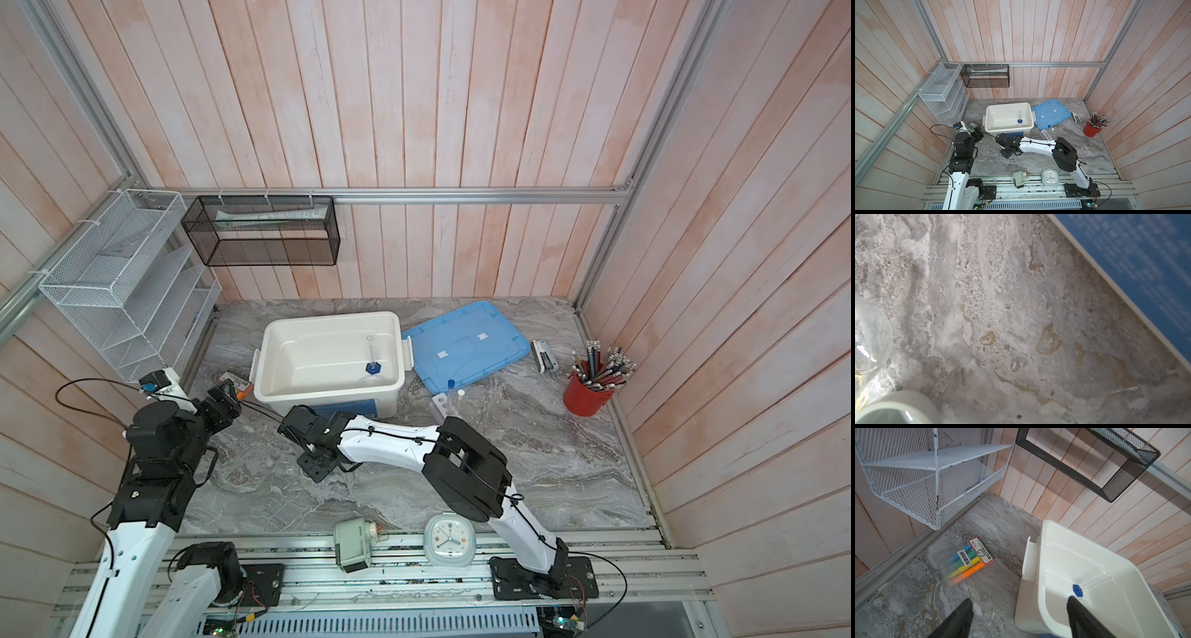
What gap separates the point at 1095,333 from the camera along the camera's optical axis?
0.448ft

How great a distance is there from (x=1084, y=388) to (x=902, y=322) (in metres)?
0.110

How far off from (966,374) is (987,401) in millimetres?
19

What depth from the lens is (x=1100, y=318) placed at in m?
0.137

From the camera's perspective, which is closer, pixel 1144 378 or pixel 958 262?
pixel 958 262

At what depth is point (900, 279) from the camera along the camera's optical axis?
10.6cm

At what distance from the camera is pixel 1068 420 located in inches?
5.26

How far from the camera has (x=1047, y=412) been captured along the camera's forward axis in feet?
0.428

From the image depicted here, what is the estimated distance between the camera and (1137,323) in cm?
14.3

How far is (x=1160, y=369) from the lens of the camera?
0.481ft

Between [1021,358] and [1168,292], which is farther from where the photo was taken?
[1021,358]

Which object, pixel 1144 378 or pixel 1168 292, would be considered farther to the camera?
pixel 1144 378

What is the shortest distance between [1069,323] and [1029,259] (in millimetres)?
41

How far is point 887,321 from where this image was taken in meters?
0.105

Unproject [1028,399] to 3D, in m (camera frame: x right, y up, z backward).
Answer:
(0.002, -0.043, -0.127)

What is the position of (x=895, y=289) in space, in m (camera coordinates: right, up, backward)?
(-0.071, 0.016, -0.106)

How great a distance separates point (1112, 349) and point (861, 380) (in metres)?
0.144

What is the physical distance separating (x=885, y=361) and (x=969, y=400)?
0.175 feet

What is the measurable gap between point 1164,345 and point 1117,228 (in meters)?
0.078

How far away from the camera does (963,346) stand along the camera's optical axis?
0.383 feet

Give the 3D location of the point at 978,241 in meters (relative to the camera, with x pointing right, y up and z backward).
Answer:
(-0.025, 0.041, -0.118)
